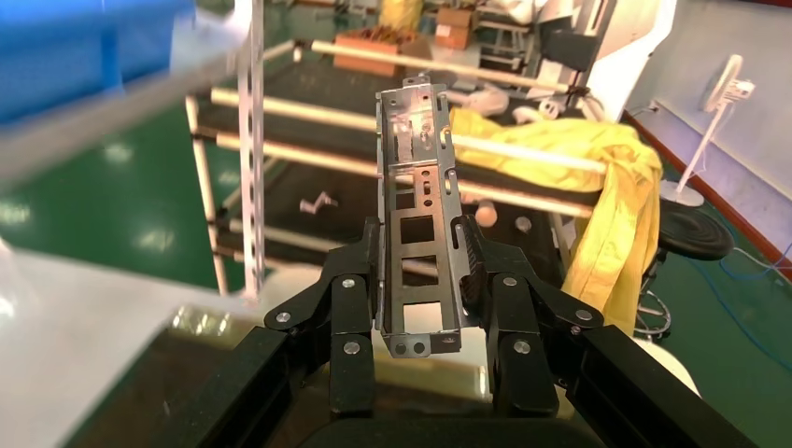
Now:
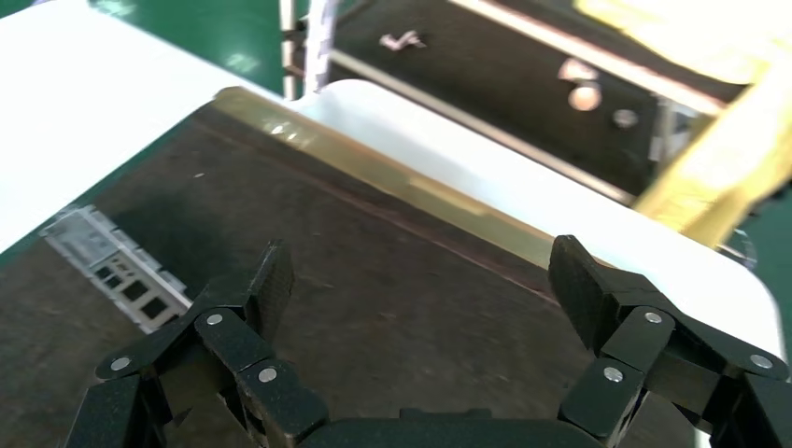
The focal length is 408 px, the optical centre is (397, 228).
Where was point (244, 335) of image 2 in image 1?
on the gripper
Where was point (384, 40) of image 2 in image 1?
[302, 206]
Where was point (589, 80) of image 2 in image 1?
[484, 200]
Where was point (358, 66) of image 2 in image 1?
[285, 236]
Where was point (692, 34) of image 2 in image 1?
[546, 163]
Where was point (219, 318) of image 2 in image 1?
on the gripper
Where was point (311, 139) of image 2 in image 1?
hidden
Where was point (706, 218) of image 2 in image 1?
[616, 296]
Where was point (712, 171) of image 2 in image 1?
[603, 259]
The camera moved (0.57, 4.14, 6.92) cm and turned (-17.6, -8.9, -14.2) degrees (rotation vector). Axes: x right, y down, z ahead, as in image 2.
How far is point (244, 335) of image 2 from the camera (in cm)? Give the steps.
Match in image 1: it moves with the camera, so can't triangulate
Depth ≈ 9.8 cm
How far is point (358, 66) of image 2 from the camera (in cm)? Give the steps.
Match in image 1: (285, 236)
Lens distortion: small
With the camera's turn undone = (285, 236) rotated by (17.6, 8.9, 14.2) degrees = (364, 89)
Parallax in y = 89 - 66 = 23 px
Pixels from centre = 89 - 228 = -139 px
Depth = (focal length × move down - pixels from centre × move ahead) / parallax = (408 × 4.14 - (-139) × 6.92) / 23 = (1689.12 - (-961.88)) / 23 = 2651 / 23 = 115.3 cm
